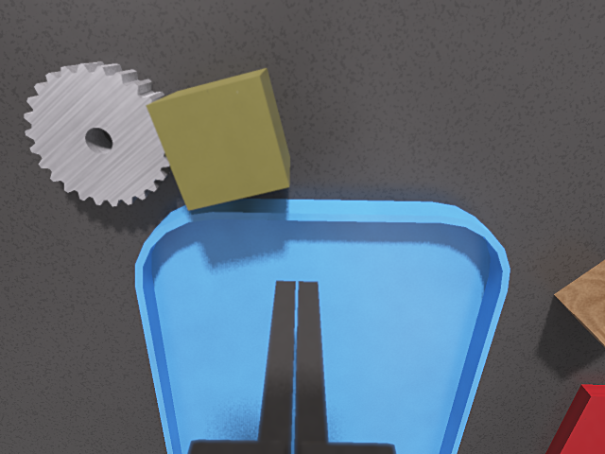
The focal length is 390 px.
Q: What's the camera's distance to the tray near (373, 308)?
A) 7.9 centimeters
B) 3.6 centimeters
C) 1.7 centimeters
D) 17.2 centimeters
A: D
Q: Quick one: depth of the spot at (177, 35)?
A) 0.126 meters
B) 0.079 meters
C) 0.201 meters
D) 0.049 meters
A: A
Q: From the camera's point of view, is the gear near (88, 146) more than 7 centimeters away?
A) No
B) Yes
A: B
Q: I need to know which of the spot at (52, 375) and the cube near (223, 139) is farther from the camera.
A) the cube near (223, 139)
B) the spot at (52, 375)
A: B
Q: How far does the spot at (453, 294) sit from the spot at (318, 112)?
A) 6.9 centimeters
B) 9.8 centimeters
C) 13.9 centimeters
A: B
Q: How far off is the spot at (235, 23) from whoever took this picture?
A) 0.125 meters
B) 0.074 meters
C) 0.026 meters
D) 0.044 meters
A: A
